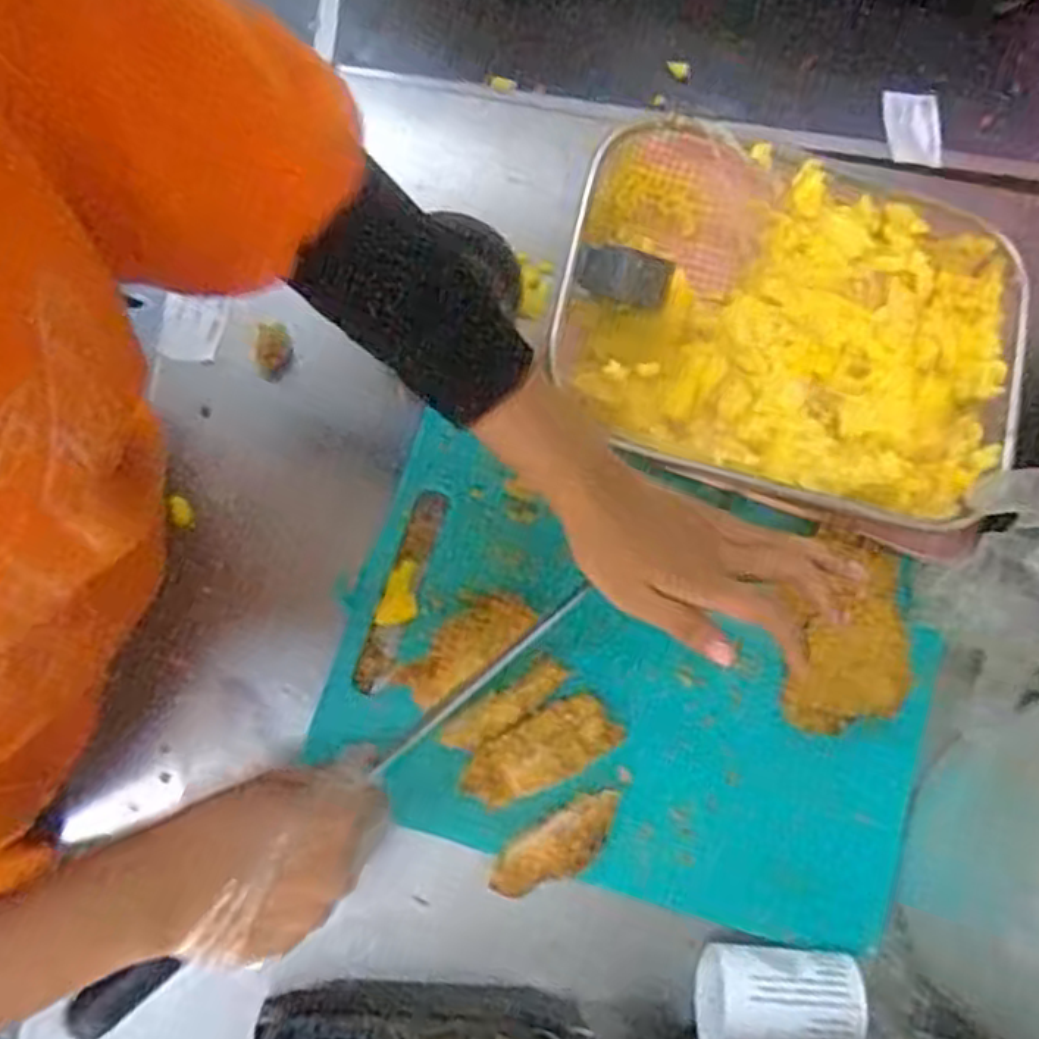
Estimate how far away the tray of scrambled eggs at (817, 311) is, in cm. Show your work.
Edges: (566, 259), (1016, 413)
Actual span ≈ 29.4 cm
Span in the image = √((1016 - 566)² + (413 - 259)²) = 476 px
Focal length ≈ 970 px
Distance from the camera = focal length · actual span / span in the image = 970 · 29.4 / 476 = 59.9 cm
